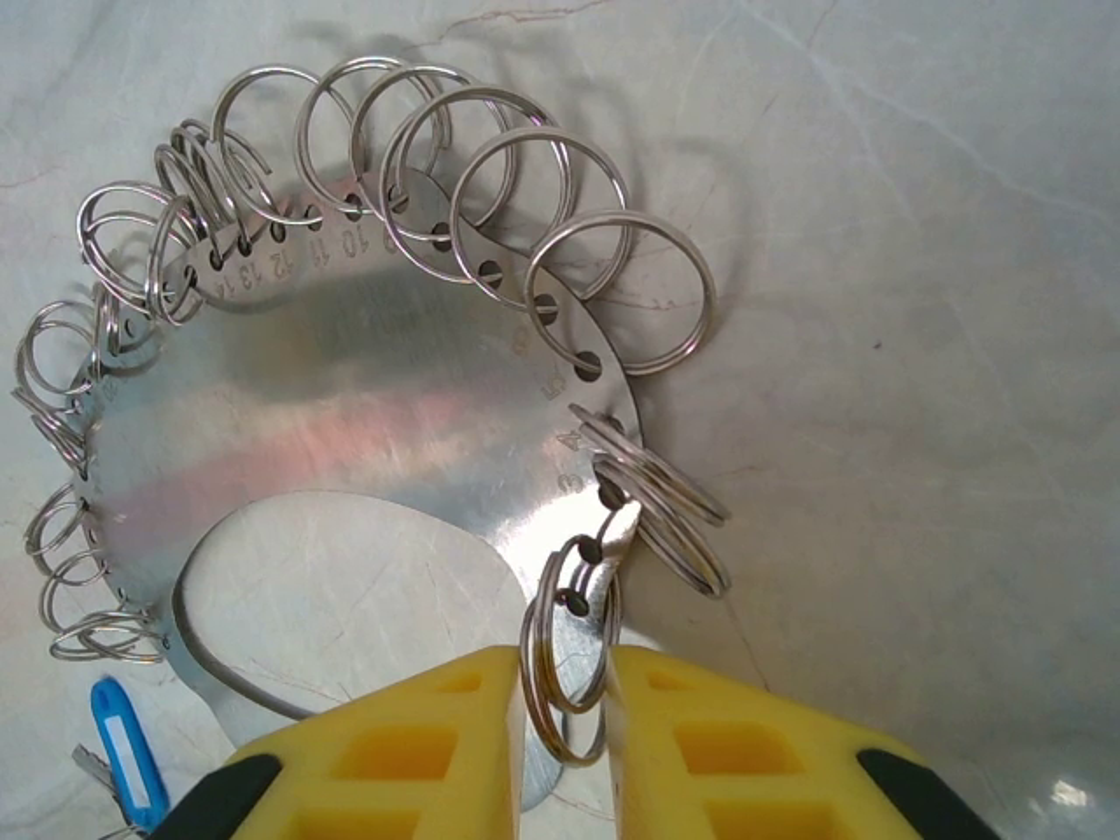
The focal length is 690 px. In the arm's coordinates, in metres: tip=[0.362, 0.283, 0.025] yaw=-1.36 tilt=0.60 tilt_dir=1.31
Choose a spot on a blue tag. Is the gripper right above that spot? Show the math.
Blue tag: pixel (119, 746)
Going straight down, the gripper lands at: (592, 653)
Error right in the image ≈ -0.169 m
Error up in the image ≈ -0.084 m
Image right, in the arm's axes = (cos(yaw), sin(yaw)) = (cos(-1.36), sin(-1.36)) = (0.209, -0.978)
Image up, in the arm's axes = (-sin(yaw), cos(yaw)) = (0.978, 0.209)
Move = error right × image right + error up × image up = -0.169 × (0.209, -0.978) + (-0.084) × (0.978, 0.209) = (-0.117, 0.148) m
New position = tip + move = (0.362, 0.283) + (-0.117, 0.148) = (0.245, 0.431) m
Length of the move = √((-0.117)² + 0.148²) = 0.189 m
Lined up (within 0.02 m)? 0.189 ≥ 0.02, so no
